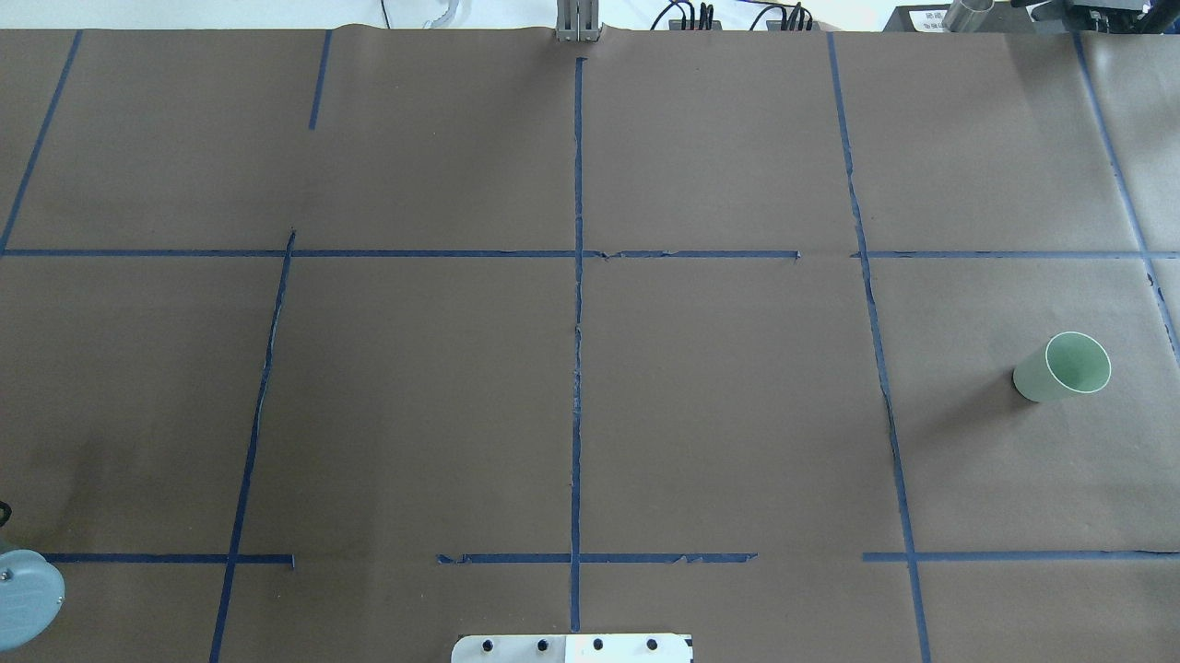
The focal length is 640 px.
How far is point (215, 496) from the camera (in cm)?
77.4
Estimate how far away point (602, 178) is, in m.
0.943
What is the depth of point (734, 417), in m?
0.818
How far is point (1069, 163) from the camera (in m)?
0.958
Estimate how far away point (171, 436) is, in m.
0.798
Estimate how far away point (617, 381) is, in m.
0.831
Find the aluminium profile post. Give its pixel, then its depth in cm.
(576, 21), 99.2 cm
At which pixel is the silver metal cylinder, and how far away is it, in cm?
(963, 17), 107.6 cm
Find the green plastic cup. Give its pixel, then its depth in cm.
(1071, 361), 80.3 cm
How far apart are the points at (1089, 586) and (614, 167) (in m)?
0.800
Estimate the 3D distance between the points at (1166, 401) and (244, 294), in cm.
122.5
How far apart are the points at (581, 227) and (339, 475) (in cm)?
45.7
